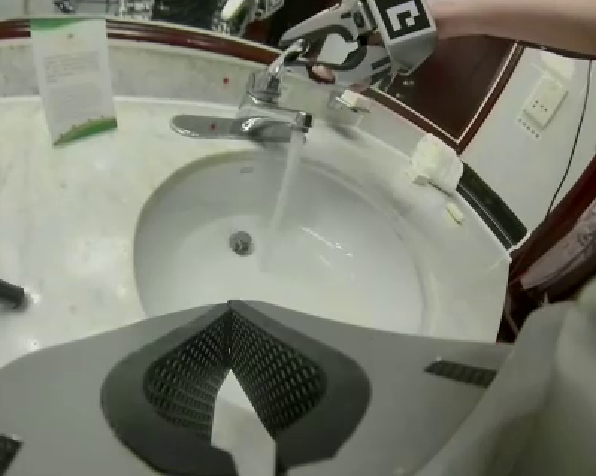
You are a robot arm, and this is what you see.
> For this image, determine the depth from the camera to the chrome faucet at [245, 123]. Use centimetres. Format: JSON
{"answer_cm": 32.7}
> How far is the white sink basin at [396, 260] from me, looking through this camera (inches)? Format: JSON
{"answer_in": 16.4}
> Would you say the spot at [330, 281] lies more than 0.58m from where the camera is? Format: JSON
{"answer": false}
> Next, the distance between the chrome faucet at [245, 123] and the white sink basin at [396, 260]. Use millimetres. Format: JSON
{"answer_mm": 351}
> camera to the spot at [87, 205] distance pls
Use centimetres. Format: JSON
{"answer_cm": 14.3}
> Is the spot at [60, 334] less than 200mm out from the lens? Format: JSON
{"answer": true}
